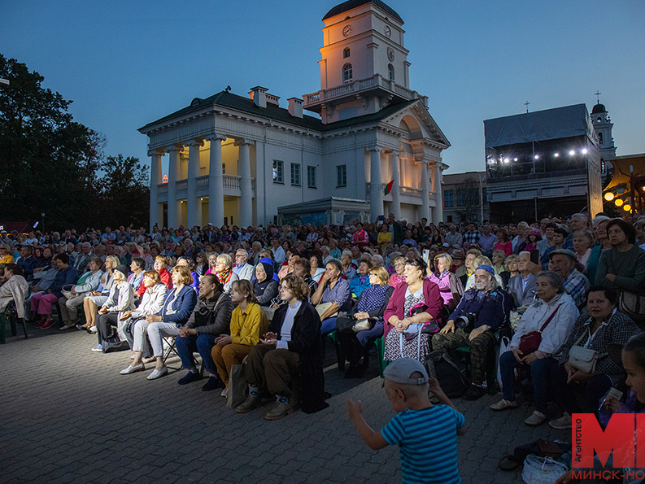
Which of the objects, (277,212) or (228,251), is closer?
(228,251)

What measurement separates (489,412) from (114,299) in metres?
7.19

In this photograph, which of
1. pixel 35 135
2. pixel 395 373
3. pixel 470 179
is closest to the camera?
pixel 395 373

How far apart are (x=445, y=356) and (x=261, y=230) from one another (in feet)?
53.9

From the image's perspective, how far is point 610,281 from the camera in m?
4.93

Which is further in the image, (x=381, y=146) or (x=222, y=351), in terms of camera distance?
(x=381, y=146)

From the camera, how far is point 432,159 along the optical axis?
3671cm

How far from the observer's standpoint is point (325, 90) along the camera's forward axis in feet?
121

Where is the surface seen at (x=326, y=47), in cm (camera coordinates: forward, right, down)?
(3945, 37, -1733)

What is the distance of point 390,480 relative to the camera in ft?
11.7

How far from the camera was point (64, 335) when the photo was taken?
10.1 meters

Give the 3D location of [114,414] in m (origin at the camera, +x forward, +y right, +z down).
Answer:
(5.29, -2.46, 2.04)

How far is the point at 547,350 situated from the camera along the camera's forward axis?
14.8ft

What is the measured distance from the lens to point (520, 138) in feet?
74.5

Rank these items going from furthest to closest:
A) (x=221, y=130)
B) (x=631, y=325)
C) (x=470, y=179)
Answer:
(x=470, y=179), (x=221, y=130), (x=631, y=325)

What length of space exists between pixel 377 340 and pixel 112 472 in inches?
150

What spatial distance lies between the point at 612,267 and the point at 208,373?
18.2 feet

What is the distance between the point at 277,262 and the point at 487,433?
9222 millimetres

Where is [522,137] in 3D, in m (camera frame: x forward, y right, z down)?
(22.62, 10.32, -5.37)

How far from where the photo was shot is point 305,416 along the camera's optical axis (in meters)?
5.08

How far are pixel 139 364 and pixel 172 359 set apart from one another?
2.11 ft

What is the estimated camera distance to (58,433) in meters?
4.81
